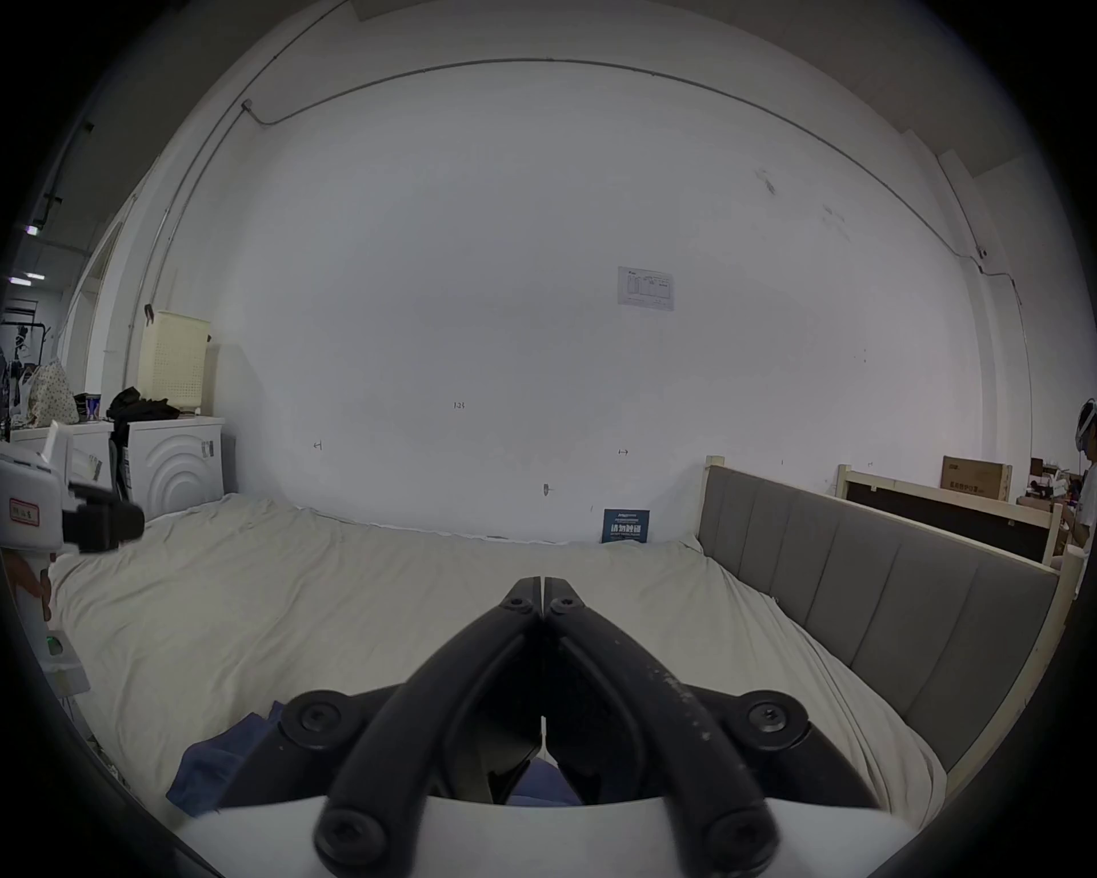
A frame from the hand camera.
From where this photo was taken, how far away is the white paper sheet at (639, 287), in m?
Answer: approx. 1.129 m
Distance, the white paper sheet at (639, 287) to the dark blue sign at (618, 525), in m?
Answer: approx. 0.908 m
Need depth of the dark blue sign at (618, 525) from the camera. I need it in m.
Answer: approx. 1.173 m
